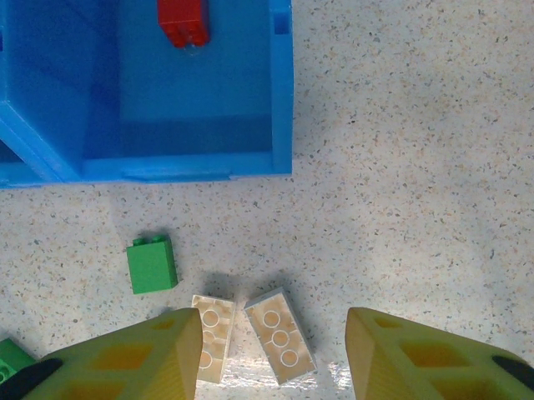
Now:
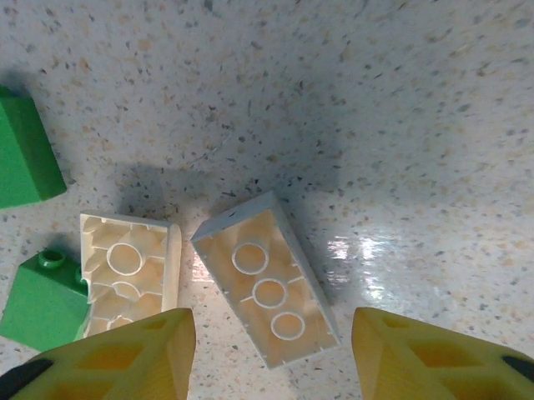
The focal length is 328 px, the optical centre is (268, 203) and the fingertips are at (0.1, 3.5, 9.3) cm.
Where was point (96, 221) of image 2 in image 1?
[198, 298]
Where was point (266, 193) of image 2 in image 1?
[279, 288]
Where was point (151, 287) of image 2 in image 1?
[221, 335]
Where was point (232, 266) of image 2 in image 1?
[262, 323]
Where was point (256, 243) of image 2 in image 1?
[274, 311]
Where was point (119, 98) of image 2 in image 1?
[211, 240]
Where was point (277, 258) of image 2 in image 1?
[284, 320]
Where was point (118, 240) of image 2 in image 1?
[207, 308]
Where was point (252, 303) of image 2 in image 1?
[271, 344]
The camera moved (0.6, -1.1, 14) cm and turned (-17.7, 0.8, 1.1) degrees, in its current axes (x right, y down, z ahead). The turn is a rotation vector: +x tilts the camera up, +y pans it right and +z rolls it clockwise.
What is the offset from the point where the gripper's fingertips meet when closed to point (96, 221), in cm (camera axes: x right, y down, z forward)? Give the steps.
In image 1: (198, 298)
Lens distortion: small
With the camera's turn undone = (198, 298) rotated by (17.7, -0.8, -1.1) degrees = (197, 196)
Disparity in x = 197 − 96 = 101 px
Pixels from centre = 197 − 268 = -71 px
Depth = (focal length × move right − pixels from centre × move ahead) / disparity = (328 × 0.6 − (-71) × 14) / 101 = (196.8 − (-994)) / 101 = 1190.8 / 101 = 11.8 cm
Right of the camera = (x − centre x) × depth / focal length = (96 − 268) × 11.8 / 328 = -6.2 cm
Down from the camera = (y − centre y) × depth / focal length = (221 − 203) × 11.8 / 328 = 0.6 cm
Offset = (right, down, depth) − fingertips = (-6.2, 0.6, 11.8) − (0.1, 3.5, 9.3) = (-6.3, -2.9, 2.5) cm
If I closed now, would that point be between the fingertips? no
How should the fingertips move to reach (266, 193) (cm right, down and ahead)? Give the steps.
In image 1: (279, 288)
Lens distortion: small
With the camera's turn undone = (279, 288) rotated by (17.7, -0.8, -1.1) degrees = (275, 185)
Disparity in x = 275 − 266 = 9 px, too small to triangulate
Estimated depth ≈ 12.5 cm
Right of the camera = (x − centre x) × depth / focal length = (266 − 268) × 12.5 / 328 = -0.1 cm
Down from the camera = (y − centre y) × depth / focal length = (193 − 203) × 12.5 / 328 = -0.4 cm
Offset = (right, down, depth) − fingertips = (-0.1, -0.4, 12.5) − (0.1, 3.5, 9.3) = (-0.2, -3.9, 3.2) cm
If I closed now, would that point be between the fingertips? no
